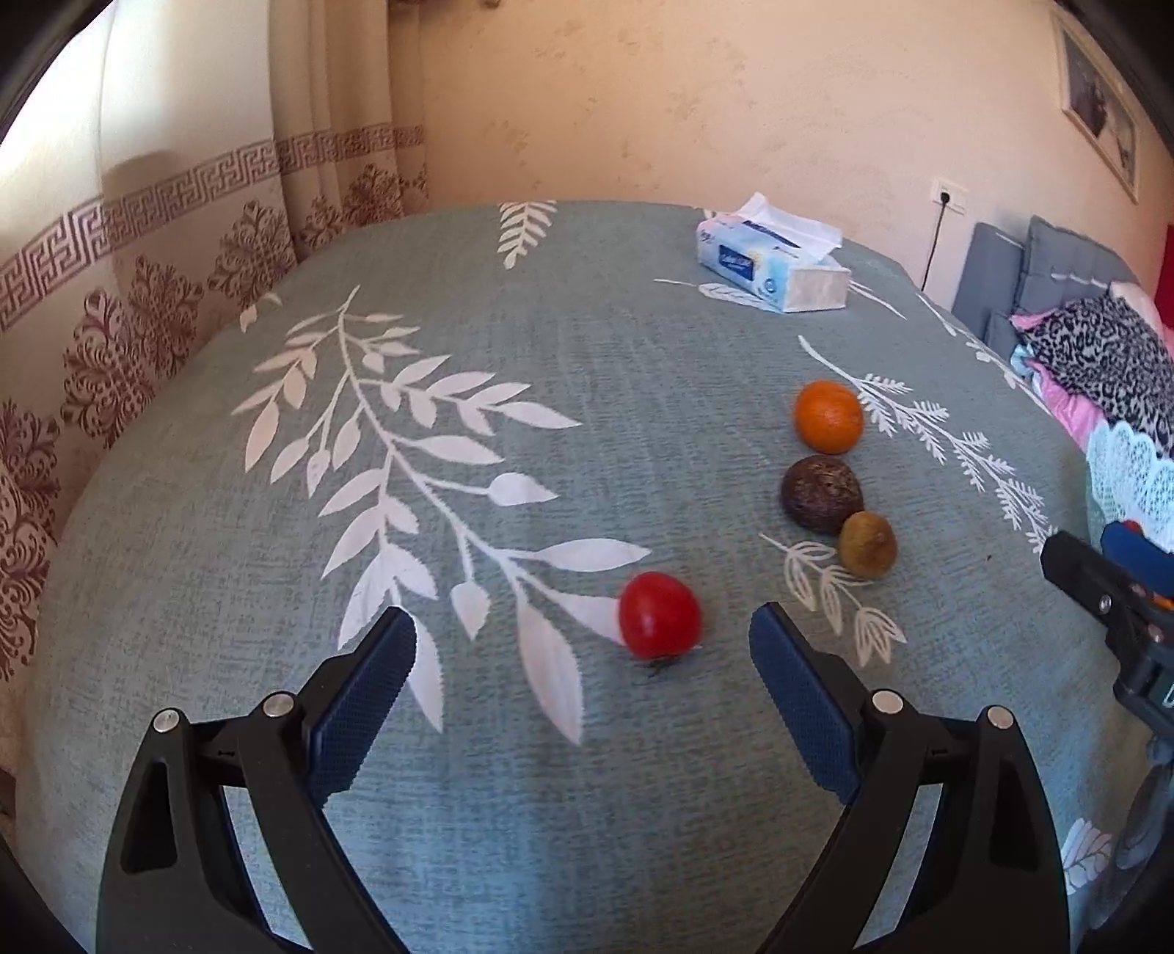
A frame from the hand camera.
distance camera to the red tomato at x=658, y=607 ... 0.13 metres
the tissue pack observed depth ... 0.33 metres
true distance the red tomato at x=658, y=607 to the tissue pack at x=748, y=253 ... 0.33 metres
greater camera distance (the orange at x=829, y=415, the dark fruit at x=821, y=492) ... the orange
